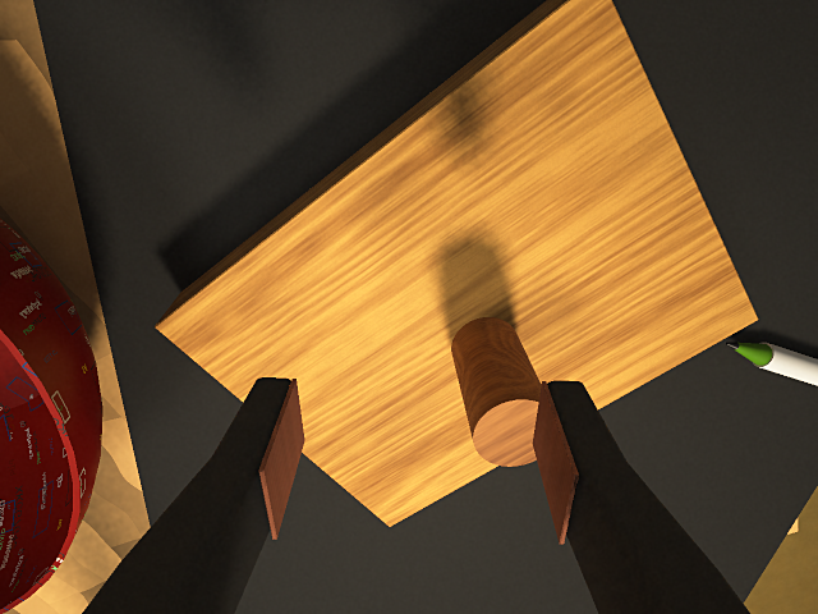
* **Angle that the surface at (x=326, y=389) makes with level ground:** 0 deg
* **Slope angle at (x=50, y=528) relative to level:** 70 deg
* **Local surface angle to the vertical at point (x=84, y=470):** 5 deg
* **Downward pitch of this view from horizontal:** 62 deg
